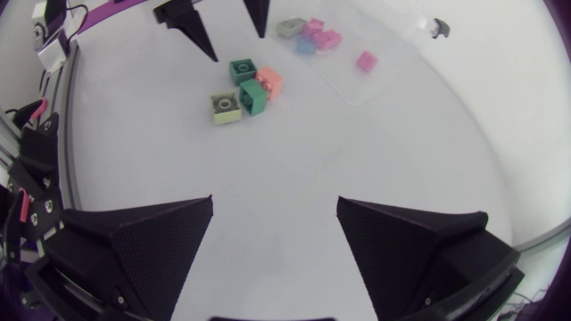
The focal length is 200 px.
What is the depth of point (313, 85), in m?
0.297
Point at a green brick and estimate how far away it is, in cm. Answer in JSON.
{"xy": [252, 93], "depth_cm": 22.6}
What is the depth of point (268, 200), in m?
0.202
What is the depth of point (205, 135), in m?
0.224
